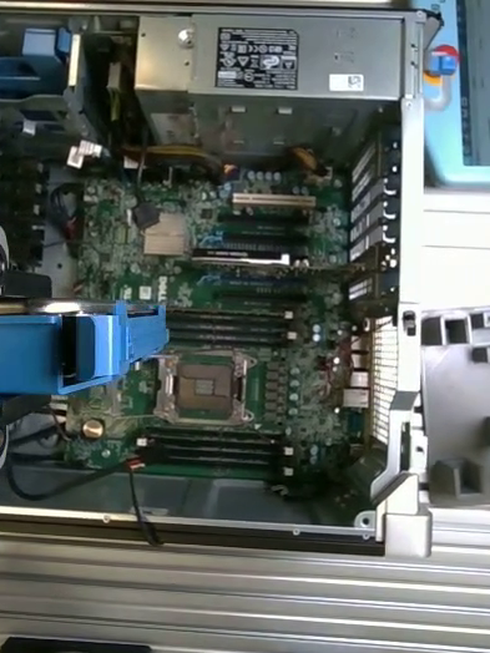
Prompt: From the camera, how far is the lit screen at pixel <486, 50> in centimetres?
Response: 51.9 centimeters

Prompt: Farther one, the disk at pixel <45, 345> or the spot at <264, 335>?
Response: the spot at <264, 335>

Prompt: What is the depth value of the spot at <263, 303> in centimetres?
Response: 51.6 centimeters

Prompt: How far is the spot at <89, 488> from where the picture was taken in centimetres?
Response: 42.7 centimeters

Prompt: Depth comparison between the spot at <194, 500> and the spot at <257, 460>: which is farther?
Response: the spot at <257, 460>

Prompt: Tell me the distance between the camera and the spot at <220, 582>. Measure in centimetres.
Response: 52.9 centimeters

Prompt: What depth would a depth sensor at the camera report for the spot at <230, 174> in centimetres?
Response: 49.0 centimeters

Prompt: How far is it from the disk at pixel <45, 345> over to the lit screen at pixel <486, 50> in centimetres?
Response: 58.9 centimeters

